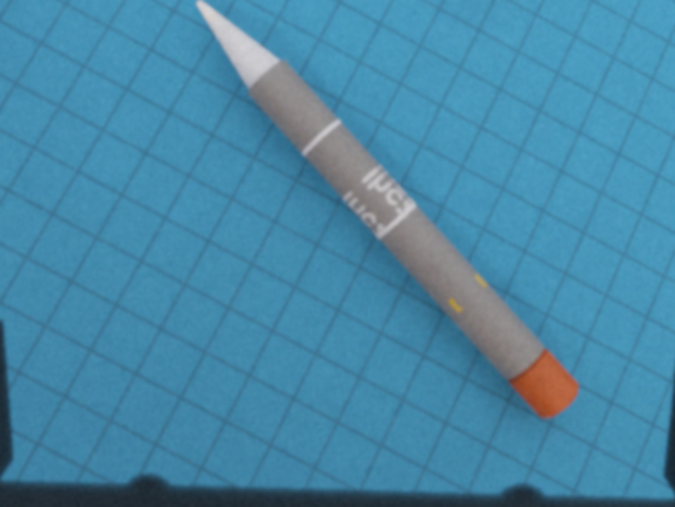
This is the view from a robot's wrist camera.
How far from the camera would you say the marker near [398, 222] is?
about 21.0 centimetres

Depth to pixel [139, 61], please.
about 21.7 centimetres

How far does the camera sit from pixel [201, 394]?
about 20.9 centimetres

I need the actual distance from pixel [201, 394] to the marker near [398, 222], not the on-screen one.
about 5.7 centimetres

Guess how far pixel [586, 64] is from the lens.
about 23.6 centimetres

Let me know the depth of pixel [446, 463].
about 21.6 centimetres

